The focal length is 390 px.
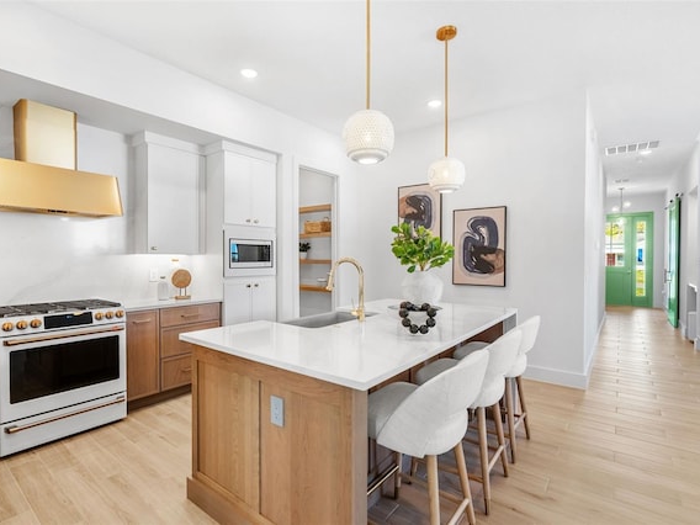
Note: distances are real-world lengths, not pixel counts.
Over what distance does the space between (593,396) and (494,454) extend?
1.84 metres

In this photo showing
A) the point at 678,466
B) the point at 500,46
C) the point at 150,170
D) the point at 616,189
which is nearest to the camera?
the point at 678,466

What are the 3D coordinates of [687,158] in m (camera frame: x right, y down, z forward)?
(5.29, -1.64, 6.11)

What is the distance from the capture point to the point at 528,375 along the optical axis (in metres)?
4.11

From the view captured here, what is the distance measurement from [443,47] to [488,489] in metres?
3.01

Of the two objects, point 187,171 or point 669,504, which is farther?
point 187,171

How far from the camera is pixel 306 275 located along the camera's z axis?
6021mm

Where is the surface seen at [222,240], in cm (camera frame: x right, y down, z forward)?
(-125, -21, 379)

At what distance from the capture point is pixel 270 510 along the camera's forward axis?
166cm

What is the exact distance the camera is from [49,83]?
2561 millimetres

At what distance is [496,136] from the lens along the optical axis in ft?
14.1

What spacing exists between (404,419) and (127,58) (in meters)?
3.26

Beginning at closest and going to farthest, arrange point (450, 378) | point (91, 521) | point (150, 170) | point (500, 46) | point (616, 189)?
point (450, 378) → point (91, 521) → point (500, 46) → point (150, 170) → point (616, 189)

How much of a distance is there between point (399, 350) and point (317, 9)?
7.47 feet

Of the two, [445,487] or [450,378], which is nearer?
[450,378]

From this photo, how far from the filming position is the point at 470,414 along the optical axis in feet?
9.43

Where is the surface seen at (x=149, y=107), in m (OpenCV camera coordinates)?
(-1.61, -1.25, 3.10)

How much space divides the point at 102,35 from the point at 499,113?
3733 mm

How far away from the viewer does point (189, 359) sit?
3551mm

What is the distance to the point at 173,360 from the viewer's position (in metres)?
3.43

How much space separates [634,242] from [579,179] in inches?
299

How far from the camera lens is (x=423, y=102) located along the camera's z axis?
160 inches

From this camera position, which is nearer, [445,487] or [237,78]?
[445,487]
